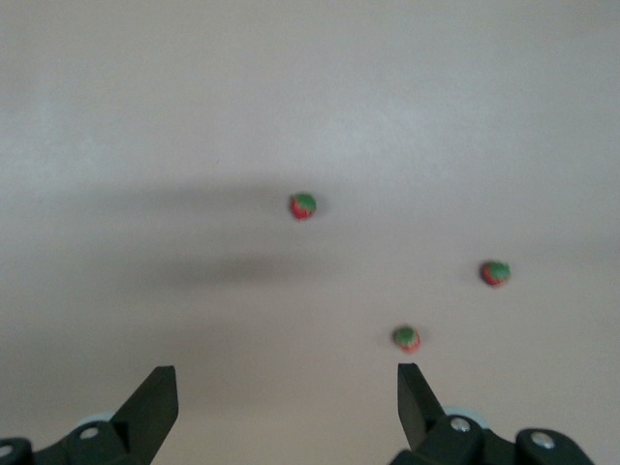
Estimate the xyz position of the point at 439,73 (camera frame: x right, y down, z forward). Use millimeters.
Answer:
(151, -192, 444)

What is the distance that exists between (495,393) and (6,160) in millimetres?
721

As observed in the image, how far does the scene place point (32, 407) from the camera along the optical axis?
532mm

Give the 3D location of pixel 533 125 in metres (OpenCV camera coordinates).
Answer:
(0.271, -0.133, 0.455)

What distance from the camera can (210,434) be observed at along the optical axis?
0.54 metres

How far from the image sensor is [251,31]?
43.6cm

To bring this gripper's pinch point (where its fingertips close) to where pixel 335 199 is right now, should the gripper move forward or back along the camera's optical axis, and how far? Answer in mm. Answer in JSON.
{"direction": "forward", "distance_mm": 311}

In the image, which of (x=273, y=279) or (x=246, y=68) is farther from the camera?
(x=273, y=279)

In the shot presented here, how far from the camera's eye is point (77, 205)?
0.48 m

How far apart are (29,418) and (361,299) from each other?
506 millimetres

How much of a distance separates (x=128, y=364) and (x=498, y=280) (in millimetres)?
513

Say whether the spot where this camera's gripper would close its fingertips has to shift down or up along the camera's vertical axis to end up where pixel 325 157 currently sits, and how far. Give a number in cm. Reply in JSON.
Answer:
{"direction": "up", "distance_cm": 15.5}

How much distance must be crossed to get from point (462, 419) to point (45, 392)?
623 millimetres

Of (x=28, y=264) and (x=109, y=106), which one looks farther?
(x=28, y=264)

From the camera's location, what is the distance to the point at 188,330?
510 mm

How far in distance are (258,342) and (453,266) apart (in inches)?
11.09

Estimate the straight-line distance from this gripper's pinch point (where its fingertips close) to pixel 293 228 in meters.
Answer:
0.33

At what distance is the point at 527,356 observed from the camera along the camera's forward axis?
51.7 cm

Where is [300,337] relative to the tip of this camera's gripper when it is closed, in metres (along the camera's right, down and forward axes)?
(-0.005, 0.082, 0.348)

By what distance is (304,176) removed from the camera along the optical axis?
469 millimetres

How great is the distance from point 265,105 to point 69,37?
24.3 centimetres

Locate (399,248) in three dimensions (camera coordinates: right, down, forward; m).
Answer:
(0.113, 0.019, 0.487)

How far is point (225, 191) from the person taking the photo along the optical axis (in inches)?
18.63

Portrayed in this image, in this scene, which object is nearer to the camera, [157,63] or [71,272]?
[157,63]

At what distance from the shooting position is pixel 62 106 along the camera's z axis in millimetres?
453
